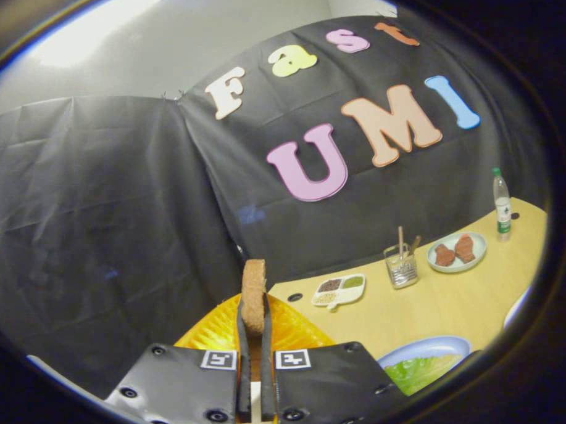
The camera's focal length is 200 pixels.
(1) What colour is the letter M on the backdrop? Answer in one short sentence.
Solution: The letter M is orange.
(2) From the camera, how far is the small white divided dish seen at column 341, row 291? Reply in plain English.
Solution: Estimated at 0.561 metres.
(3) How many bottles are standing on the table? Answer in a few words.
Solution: Just one bottle.
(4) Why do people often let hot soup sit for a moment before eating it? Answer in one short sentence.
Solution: They let it cool so that it doesn't burn their mouth.
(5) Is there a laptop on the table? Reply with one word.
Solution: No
